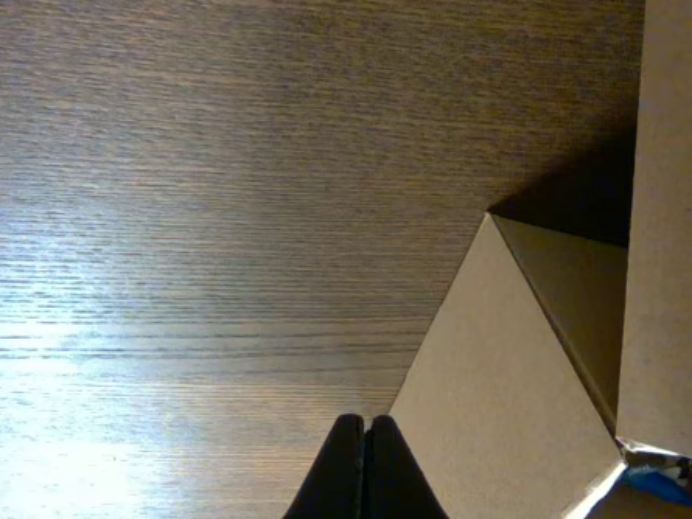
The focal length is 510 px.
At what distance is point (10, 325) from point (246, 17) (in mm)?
154

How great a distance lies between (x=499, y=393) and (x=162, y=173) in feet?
0.426

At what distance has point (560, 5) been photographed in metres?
0.142

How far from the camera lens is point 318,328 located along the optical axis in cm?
21.0

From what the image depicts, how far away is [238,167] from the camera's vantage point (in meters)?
0.170

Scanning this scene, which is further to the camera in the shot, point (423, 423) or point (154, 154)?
point (423, 423)

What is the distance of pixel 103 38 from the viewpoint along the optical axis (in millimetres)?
148

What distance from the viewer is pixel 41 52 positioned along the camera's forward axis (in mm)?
149

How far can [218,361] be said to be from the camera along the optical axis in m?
0.219

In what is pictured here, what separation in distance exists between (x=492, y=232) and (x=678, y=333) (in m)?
0.081

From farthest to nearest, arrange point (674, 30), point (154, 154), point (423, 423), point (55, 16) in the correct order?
point (423, 423)
point (154, 154)
point (55, 16)
point (674, 30)

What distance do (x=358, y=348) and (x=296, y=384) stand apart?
0.035m

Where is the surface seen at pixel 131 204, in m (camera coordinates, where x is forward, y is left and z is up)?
(0.177, 0.073, 0.019)

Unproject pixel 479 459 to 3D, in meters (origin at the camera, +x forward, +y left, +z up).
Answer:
(0.158, -0.043, -0.063)

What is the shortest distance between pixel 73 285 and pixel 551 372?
0.171m

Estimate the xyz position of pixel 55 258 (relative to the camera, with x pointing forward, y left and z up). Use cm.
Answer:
(18.9, 10.5, 0.0)

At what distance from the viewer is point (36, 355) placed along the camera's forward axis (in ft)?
0.706

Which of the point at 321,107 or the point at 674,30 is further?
the point at 321,107

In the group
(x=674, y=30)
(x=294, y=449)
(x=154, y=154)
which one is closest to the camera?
(x=674, y=30)

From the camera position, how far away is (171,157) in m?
0.168

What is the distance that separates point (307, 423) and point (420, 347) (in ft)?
0.233

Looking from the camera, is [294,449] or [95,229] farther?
[294,449]

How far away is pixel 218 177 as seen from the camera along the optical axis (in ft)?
0.563
